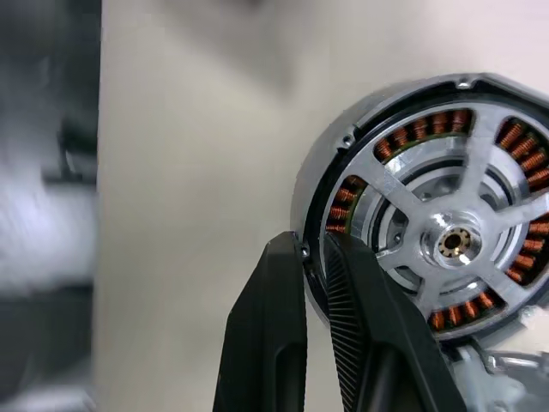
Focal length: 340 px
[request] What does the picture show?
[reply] A black two-fingered gripper is at the edge of a round silver motor with copper coils, on a pale surface.
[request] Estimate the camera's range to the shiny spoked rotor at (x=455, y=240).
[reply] 0.105 m
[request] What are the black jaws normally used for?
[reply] Gripping and holding objects.
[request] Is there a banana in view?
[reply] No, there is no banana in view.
